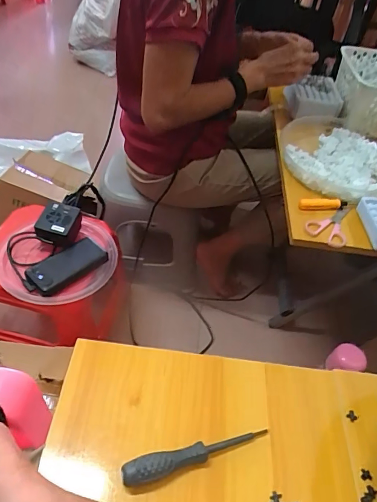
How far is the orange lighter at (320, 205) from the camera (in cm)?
65.1
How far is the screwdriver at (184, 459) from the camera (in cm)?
37.1
